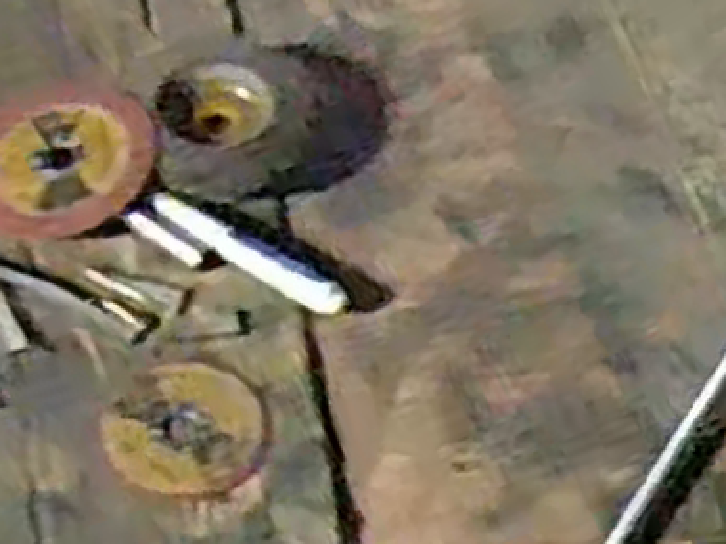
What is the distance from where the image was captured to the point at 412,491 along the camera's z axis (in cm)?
63.5

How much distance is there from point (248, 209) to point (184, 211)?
29mm

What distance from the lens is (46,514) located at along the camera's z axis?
614mm

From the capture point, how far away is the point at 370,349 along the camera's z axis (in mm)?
678

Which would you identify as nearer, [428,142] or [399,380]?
[399,380]

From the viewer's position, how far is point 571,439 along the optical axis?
2.147 feet

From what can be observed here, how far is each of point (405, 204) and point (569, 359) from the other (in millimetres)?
114

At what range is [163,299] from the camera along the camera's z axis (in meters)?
0.682

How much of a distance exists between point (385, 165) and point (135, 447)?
19.9cm

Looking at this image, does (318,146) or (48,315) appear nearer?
(48,315)

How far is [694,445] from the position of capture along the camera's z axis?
64.2cm

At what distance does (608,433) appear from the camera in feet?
2.154

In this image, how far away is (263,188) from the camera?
0.716m

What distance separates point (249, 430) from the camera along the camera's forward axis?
645mm

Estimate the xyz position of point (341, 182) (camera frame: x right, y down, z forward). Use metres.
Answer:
(-0.010, -0.043, 0.733)

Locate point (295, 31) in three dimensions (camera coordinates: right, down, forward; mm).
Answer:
(-35, -126, 799)

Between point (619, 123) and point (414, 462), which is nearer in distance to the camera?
point (414, 462)

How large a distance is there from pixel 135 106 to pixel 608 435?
10.70 inches

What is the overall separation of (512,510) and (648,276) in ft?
0.472

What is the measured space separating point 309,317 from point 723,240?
20.2cm

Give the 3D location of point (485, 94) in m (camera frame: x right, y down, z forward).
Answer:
(0.063, -0.090, 0.775)
